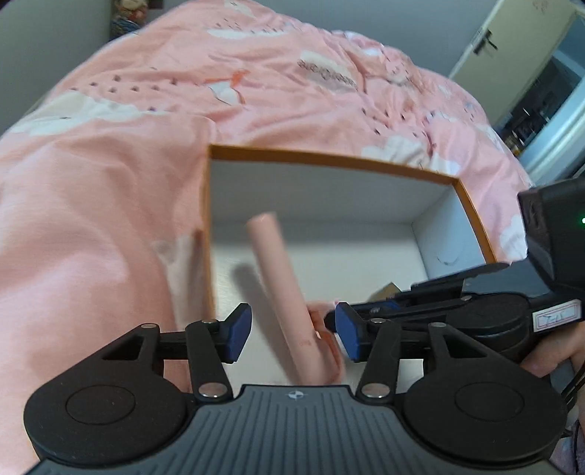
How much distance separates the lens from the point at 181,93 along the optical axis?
388mm

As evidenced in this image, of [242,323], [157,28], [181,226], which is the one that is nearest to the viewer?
[242,323]

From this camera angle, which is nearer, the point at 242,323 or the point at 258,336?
the point at 242,323

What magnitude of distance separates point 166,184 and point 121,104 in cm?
20.2

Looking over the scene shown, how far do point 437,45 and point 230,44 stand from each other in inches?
74.53

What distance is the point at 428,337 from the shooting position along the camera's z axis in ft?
0.276

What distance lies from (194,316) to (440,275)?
1.009ft

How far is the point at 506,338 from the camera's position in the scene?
9.8cm

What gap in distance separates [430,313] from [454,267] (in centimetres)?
21.5

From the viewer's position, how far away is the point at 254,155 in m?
0.223

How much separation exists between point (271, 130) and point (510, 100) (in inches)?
104.28

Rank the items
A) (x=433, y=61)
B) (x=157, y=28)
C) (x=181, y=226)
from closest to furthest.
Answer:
(x=181, y=226) → (x=157, y=28) → (x=433, y=61)

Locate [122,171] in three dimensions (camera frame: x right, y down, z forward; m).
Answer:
(-0.159, -0.063, 0.219)

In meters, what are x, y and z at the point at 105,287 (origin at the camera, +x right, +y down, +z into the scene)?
(-0.119, 0.031, 0.145)

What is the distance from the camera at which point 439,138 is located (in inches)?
19.49

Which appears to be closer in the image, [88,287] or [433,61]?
[88,287]

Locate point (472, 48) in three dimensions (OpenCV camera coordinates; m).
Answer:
(1.373, -1.463, 1.407)

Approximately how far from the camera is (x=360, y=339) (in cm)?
10.0

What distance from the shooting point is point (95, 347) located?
0.120 meters

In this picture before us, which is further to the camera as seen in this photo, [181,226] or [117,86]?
[117,86]

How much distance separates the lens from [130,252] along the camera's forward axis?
0.580 feet

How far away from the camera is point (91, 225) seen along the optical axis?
160 mm

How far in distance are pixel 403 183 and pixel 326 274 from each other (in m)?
0.137
